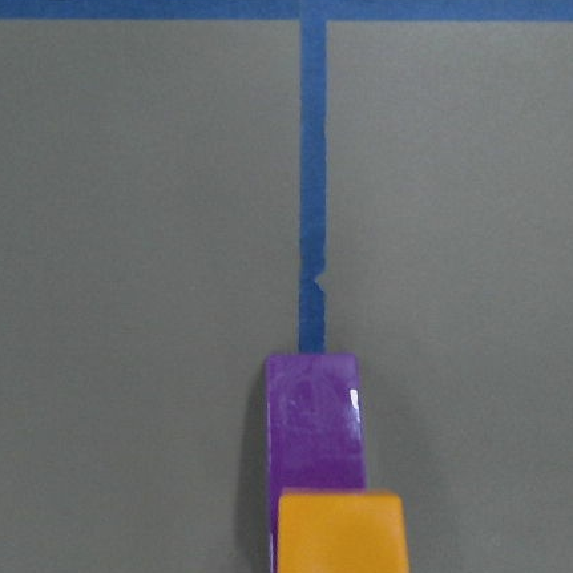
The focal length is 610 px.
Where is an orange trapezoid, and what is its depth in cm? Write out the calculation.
Location: (343, 556)
Edge pixels: (277, 555), (407, 555)
Span in pixels = 407 − 277 = 130 px
Actual span ≈ 3.1 cm
Depth = focal length × actual span / span in pixels = 610 × 3.1 / 130 = 14.5 cm
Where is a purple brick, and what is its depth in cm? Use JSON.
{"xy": [317, 414], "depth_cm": 20.2}
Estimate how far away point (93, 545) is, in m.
0.22
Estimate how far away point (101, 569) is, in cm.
22.2
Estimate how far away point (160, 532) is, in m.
0.22
